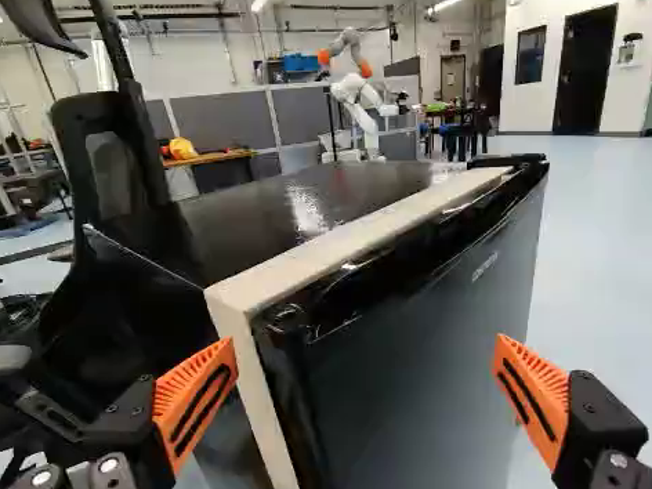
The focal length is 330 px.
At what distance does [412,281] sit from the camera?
220 mm

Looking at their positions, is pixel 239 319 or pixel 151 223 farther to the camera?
pixel 151 223

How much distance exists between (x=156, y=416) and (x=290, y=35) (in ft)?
25.08

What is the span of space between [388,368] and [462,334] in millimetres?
120

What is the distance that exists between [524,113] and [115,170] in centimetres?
818.6

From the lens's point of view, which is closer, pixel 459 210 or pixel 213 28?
pixel 459 210

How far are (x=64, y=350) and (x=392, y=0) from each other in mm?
8229

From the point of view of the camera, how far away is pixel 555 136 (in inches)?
245.73

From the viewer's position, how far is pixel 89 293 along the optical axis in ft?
1.67

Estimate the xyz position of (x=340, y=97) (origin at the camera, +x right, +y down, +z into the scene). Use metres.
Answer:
(0.122, -1.090, 2.566)

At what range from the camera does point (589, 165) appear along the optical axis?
12.458 feet

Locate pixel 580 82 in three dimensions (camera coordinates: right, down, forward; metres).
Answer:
(4.710, -3.010, 5.786)

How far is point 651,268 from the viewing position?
4.937 feet

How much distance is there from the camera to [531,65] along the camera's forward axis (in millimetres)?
6499

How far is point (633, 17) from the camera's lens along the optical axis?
4860mm

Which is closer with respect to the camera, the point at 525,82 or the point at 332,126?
the point at 332,126

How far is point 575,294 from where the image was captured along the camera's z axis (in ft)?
4.60
